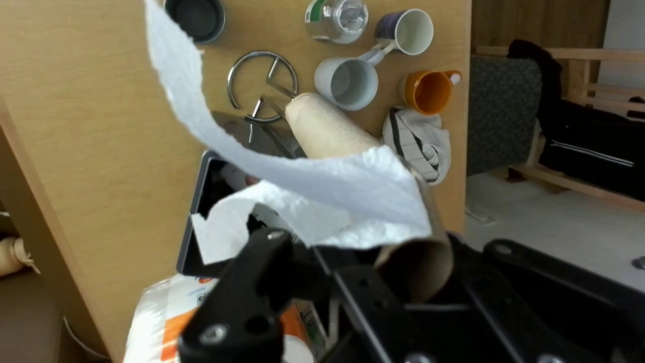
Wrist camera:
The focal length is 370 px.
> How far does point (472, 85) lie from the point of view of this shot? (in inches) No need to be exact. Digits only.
47
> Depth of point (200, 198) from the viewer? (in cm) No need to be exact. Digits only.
38
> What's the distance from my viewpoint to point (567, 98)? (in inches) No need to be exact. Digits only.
52
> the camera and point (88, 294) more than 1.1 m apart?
No.
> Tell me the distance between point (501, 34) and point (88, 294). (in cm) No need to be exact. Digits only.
188
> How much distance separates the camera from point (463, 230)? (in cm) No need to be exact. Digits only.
100
